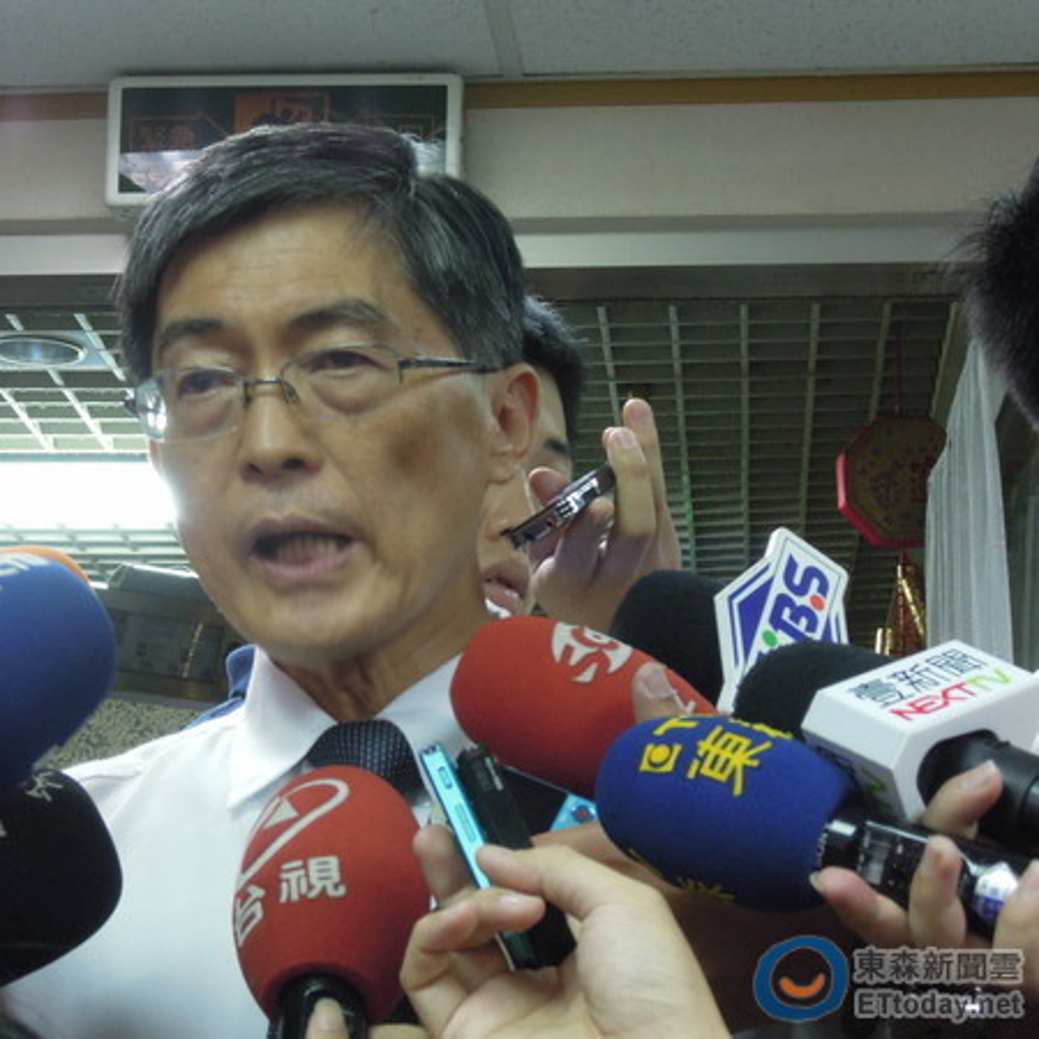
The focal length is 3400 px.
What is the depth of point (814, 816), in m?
1.314
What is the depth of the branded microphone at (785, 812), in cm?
135.1
